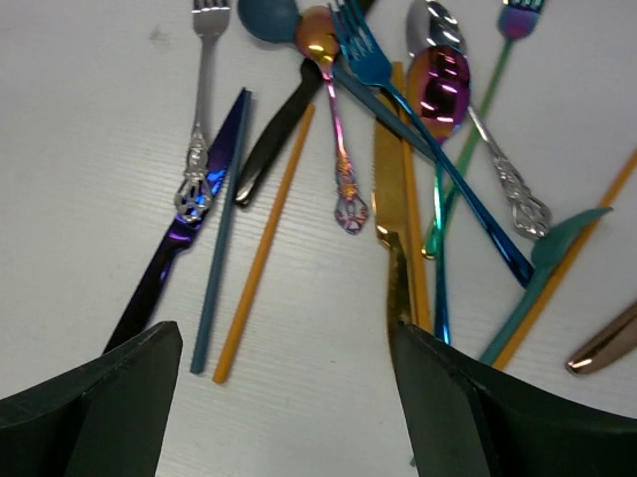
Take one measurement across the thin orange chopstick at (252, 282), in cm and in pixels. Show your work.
Real size ≈ 18.4 cm
Edge pixels: (218, 383), (314, 107)
Size in pixels = sqrt((314 - 218)^2 + (383 - 107)^2) = 292 px
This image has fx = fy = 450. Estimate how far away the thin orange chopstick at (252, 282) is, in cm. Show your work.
Distance = focal length * real size / size in pixels = 450 * 18.4 / 292 = 28.4 cm
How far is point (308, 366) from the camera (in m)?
0.268
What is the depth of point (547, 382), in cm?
24.4
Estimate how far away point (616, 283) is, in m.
0.247
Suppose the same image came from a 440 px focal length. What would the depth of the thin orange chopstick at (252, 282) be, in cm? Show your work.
Distance = focal length * real size / size in pixels = 440 * 18.4 / 292 = 27.7 cm
